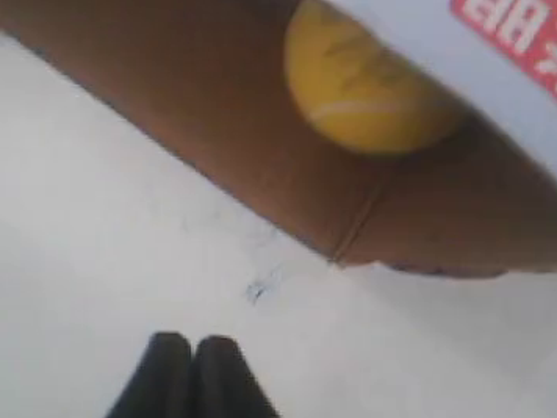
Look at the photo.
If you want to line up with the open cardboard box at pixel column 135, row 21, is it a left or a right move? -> Left
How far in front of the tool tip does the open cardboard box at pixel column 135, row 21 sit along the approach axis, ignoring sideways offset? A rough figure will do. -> Around 13 cm
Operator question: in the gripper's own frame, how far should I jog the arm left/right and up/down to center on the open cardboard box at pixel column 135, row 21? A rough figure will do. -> 2 cm to the left; 4 cm up
